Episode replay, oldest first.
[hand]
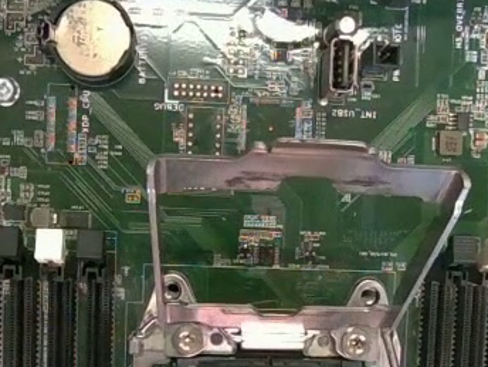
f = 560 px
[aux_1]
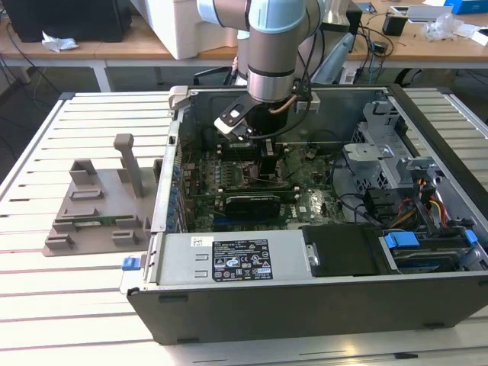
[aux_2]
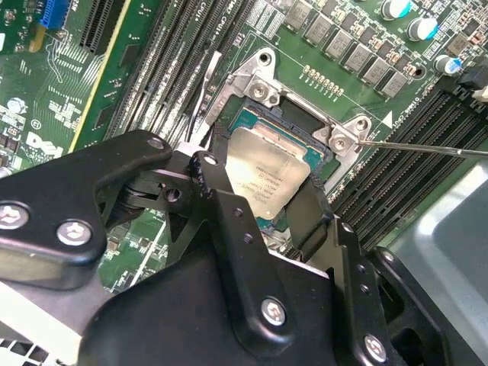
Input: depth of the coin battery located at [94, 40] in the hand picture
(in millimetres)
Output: 149 millimeters
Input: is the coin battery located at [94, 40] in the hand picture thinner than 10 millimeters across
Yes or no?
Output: No
